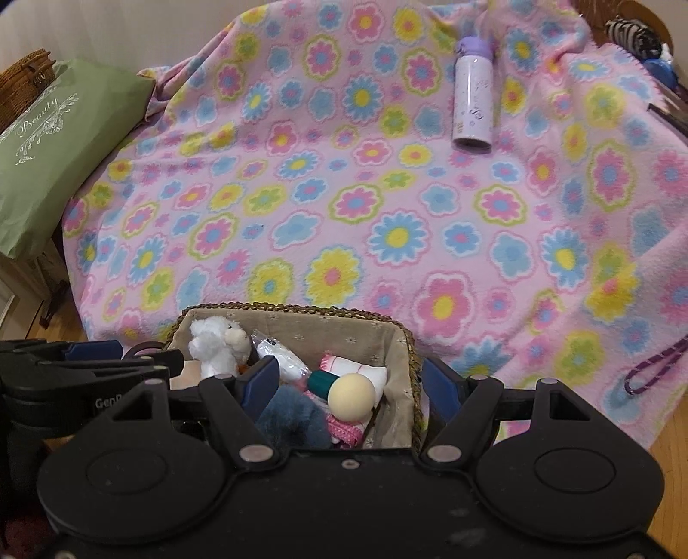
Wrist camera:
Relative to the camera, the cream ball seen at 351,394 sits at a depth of 0.23 meters.
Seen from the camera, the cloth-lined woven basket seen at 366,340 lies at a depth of 0.29 meters.
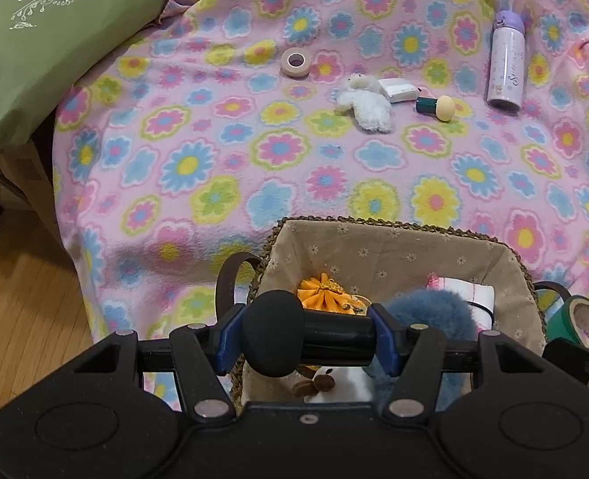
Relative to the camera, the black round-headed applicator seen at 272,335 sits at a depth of 0.12 meters.
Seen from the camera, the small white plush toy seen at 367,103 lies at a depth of 0.40 meters.
